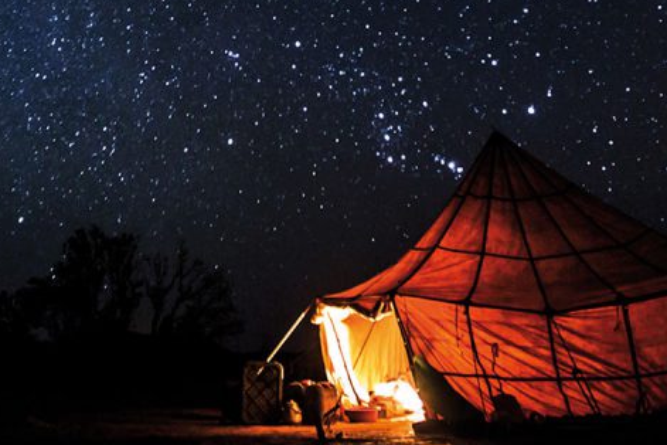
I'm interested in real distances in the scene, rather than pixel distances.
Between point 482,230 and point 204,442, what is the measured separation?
200 inches

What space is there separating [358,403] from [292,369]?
3401 mm

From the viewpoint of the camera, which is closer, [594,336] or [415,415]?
[594,336]

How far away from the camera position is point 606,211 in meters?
8.49

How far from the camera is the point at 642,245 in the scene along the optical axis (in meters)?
7.99

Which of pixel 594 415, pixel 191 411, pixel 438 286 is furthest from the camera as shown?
pixel 191 411

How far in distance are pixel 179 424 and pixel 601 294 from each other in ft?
20.1

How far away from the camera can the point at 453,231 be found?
8.89 meters

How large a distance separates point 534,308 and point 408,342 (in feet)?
5.73

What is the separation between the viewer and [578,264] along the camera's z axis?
7975 millimetres

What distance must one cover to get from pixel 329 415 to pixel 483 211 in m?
3.91

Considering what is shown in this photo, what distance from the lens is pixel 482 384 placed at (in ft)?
24.5

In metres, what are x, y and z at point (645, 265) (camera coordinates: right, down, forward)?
(4.39, 0.61, 7.62)

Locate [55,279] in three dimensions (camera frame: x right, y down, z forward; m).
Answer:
(-13.26, 2.74, 27.78)

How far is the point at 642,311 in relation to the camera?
23.8ft

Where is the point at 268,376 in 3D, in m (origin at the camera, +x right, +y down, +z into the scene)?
(-0.95, 2.27, 8.38)

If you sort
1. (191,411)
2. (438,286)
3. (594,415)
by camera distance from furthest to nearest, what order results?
1. (191,411)
2. (438,286)
3. (594,415)

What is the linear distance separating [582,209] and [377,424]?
15.0 feet

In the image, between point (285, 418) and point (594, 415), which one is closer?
point (594, 415)

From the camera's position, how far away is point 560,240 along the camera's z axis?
27.3 ft

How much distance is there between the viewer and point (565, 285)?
7609 mm

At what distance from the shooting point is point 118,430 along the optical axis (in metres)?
7.44

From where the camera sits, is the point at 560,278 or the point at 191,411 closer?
the point at 560,278
